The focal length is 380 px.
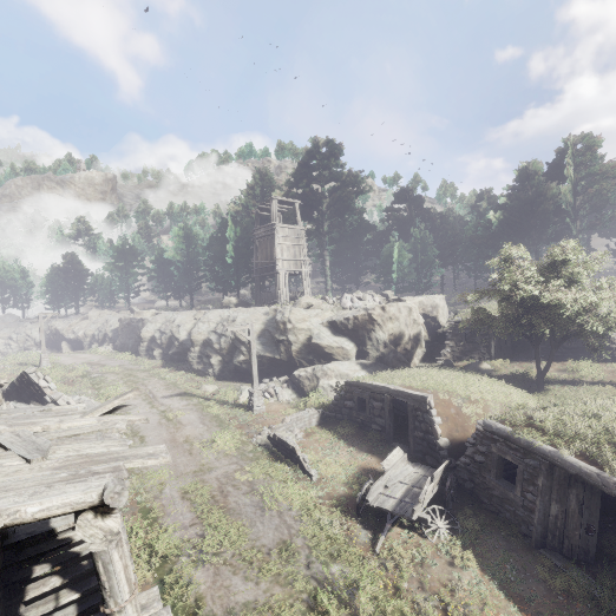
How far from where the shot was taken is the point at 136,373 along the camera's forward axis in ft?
95.6

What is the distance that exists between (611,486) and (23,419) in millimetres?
12992

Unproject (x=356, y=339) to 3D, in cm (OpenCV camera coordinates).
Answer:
(311, 199, 2355)

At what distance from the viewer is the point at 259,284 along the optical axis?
109ft

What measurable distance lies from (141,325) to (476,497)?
116 feet

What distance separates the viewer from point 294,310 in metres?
24.6

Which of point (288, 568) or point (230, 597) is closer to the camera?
point (230, 597)

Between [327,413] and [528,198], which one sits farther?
[528,198]

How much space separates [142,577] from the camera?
31.2 ft

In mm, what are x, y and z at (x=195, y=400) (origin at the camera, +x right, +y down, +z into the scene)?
(-6543, 5444, 22251)

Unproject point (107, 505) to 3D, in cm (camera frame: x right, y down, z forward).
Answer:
(-290, 288, 556)

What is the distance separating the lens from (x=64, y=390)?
998 inches

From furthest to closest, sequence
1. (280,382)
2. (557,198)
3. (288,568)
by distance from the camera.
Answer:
1. (557,198)
2. (280,382)
3. (288,568)

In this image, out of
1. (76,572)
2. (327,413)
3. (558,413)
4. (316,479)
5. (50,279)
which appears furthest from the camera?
(50,279)

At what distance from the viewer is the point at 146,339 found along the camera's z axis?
120ft

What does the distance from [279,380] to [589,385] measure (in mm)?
16932

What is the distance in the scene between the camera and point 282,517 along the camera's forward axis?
38.2 ft

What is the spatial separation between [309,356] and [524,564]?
51.4ft

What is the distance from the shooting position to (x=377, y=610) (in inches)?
326

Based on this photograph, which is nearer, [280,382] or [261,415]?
[261,415]

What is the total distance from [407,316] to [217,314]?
15.1m

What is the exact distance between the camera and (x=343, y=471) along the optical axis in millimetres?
14318

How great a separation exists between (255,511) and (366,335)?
13320 millimetres
